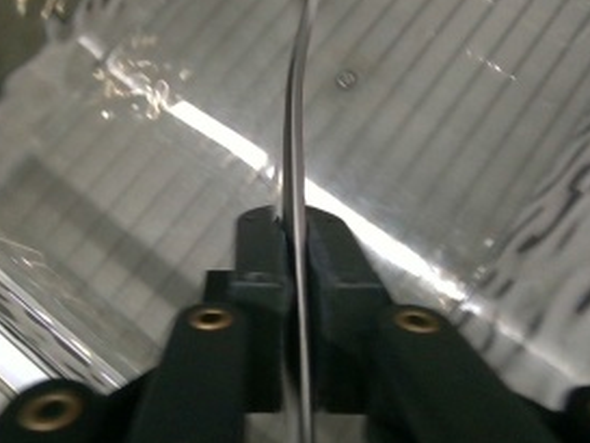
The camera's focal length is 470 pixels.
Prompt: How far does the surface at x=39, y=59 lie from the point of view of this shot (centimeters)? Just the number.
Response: 14.1

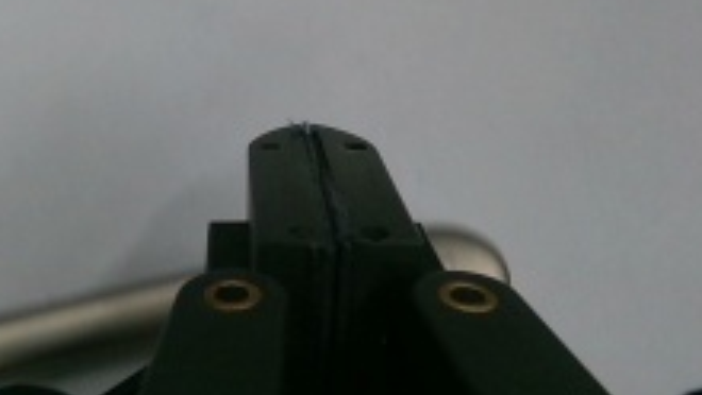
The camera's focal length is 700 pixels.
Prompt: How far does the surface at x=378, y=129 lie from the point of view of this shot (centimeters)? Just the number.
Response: 16.1

